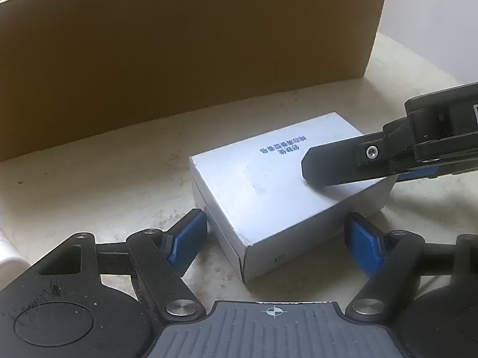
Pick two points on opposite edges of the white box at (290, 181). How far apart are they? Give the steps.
Actual size ≈ 5.9 cm
Endpoints: (264, 133), (323, 242)
Size in pixels = √((323 − 264)² + (242 − 133)²) = 124 px
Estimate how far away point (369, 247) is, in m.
0.11
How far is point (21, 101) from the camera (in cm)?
15.8
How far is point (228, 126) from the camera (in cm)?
22.6
